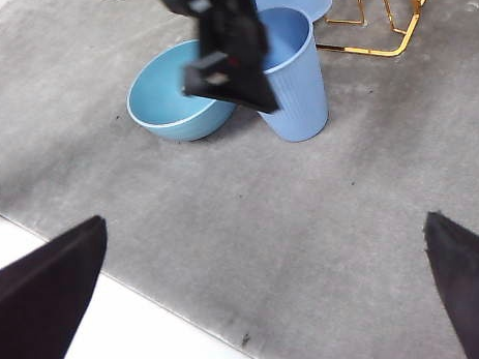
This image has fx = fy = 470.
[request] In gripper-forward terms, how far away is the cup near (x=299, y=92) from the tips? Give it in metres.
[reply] About 0.264 metres along the axis.
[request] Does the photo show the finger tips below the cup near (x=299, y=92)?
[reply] Yes.
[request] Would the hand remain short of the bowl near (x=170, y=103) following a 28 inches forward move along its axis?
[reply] No.
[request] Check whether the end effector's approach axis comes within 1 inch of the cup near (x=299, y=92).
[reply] No.
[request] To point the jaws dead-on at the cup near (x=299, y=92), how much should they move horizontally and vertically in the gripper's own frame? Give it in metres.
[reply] To center the cup near (x=299, y=92) on the tool axis, the gripper moves 0.028 metres to the right and 0.048 metres down.
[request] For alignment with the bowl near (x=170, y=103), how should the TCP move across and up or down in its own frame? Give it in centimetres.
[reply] Move 10.5 centimetres to the left and 9.9 centimetres down.
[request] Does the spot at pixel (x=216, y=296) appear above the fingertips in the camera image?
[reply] No.
